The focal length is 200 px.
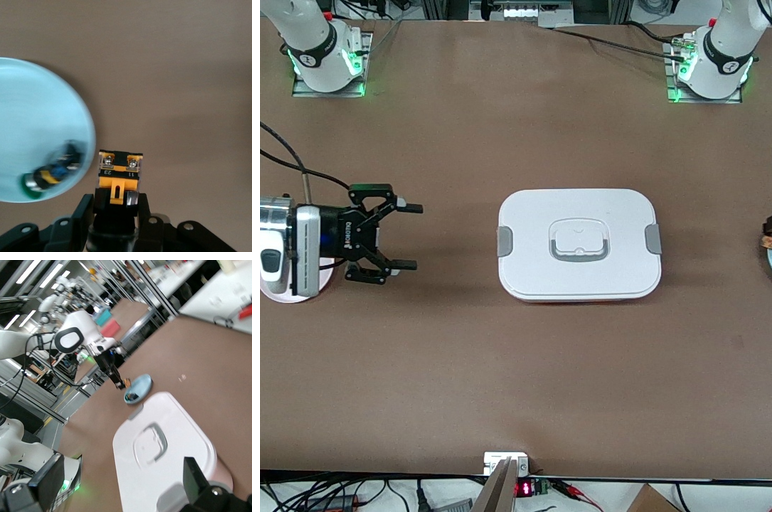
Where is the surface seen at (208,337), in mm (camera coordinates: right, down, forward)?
(374, -221, 902)

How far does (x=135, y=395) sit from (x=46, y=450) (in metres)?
0.477

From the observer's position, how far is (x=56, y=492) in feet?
0.460

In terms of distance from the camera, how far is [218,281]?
120.8 cm

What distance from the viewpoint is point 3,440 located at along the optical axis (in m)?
0.803

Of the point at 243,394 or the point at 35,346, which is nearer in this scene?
the point at 243,394

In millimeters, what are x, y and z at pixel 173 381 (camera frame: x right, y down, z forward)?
(208, -17, 877)

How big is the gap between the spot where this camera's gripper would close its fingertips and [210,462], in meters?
0.247

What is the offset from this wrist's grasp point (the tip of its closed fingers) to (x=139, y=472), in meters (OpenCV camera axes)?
(0.032, 0.133, 0.285)

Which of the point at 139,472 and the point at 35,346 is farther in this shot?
the point at 35,346

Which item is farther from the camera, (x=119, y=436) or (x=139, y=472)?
(x=119, y=436)

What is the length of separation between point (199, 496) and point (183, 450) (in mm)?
307

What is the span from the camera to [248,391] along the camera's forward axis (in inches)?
22.16

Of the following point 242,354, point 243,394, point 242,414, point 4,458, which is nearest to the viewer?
point 242,414

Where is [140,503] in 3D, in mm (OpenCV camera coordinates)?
(29, 232, 396)

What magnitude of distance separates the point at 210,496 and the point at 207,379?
2.245ft

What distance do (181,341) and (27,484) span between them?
41.75 inches

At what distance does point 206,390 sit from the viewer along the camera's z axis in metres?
0.691

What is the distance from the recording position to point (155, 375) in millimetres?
1036

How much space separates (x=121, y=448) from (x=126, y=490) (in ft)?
0.412

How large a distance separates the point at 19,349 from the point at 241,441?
0.699 meters

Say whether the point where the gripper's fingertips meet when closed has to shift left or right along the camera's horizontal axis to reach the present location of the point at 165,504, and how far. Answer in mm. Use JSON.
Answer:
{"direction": "right", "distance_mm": 71}

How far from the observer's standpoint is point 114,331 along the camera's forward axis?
2.466 metres

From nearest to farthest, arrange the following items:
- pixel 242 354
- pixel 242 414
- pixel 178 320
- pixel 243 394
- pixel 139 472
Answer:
pixel 139 472 → pixel 242 414 → pixel 243 394 → pixel 242 354 → pixel 178 320

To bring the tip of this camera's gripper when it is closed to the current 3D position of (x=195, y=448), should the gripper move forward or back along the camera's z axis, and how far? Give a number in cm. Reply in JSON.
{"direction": "forward", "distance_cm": 21.6}

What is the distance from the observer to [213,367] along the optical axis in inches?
29.25

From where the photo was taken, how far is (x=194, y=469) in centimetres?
12.3
